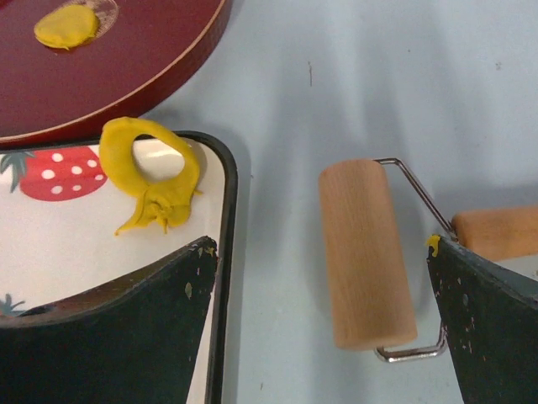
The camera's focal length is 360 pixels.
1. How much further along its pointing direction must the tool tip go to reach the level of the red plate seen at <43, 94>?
Roughly 175 mm.
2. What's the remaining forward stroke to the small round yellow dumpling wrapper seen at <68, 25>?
Around 246 mm to go.
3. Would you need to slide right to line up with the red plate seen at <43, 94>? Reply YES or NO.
NO
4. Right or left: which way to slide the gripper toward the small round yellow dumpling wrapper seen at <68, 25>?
I'm going with left.
